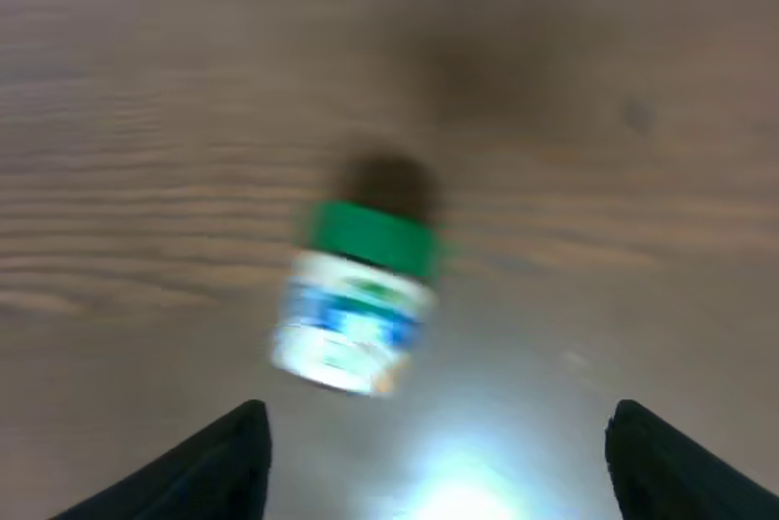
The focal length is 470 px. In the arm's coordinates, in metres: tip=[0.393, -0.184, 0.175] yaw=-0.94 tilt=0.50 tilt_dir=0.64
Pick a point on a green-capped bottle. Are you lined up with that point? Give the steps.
Green-capped bottle: at (356, 294)
Where the gripper would land: (442, 329)
Error right in the image: about -0.039 m
Error up in the image: about 0.023 m
Image right, in the arm's axes = (cos(yaw), sin(yaw)) = (cos(-0.94), sin(-0.94)) = (0.590, -0.808)
Image up, in the arm's axes = (-sin(yaw), cos(yaw)) = (0.808, 0.590)
Move = error right * image right + error up * image up = -0.039 * (0.590, -0.808) + 0.023 * (0.808, 0.590) = (-0.004, 0.045) m
Target = tip + move = (0.393, -0.184) + (-0.004, 0.045) = (0.389, -0.139) m
Length of the move = sqrt((-0.004)^2 + 0.045^2) = 0.045 m
Lined up (within 0.02 m)? 0.045 >= 0.02, so no
